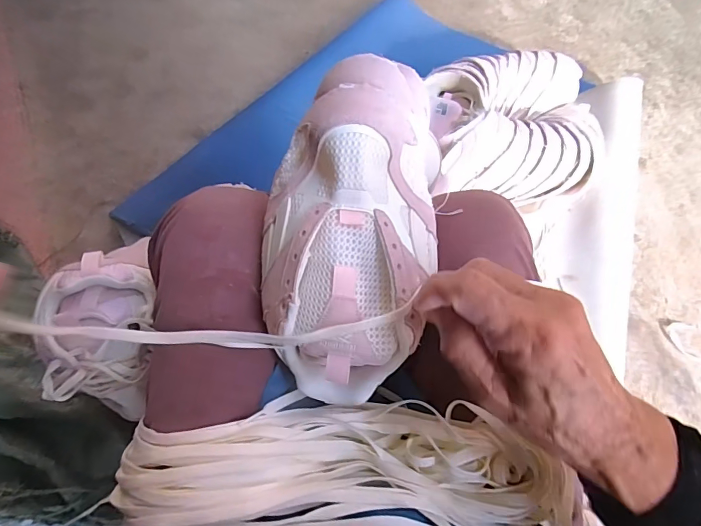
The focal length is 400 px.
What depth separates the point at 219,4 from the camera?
969 mm

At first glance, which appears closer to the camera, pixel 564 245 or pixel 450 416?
pixel 450 416

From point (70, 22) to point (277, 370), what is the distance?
1015mm

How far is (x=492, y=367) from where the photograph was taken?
20.0 centimetres

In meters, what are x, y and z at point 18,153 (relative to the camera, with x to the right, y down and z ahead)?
(-0.669, -0.222, 0.806)

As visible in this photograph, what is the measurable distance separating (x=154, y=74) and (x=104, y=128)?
16.4 cm

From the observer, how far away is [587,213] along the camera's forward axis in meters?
0.816

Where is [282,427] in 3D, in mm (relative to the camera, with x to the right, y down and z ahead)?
(-50, 122, 296)

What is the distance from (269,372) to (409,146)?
0.667 ft

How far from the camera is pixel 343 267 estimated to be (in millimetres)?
258

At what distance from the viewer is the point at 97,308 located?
38.6 cm

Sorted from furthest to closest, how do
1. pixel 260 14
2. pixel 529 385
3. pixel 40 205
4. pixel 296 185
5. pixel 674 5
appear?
pixel 674 5 → pixel 260 14 → pixel 40 205 → pixel 296 185 → pixel 529 385

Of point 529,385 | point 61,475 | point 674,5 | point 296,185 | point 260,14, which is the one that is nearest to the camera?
point 529,385

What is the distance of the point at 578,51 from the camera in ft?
3.372

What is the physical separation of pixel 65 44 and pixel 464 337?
1.077m

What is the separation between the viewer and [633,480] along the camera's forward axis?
0.608ft

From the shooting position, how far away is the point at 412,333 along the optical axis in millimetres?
262

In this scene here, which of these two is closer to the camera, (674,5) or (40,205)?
(40,205)

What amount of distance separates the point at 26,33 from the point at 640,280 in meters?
1.409

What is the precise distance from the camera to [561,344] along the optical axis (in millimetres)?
177

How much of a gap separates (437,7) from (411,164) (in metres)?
0.906

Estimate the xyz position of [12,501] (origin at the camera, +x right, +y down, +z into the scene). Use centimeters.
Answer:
(-42.4, 29.9, 50.0)

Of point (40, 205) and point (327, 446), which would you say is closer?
point (327, 446)
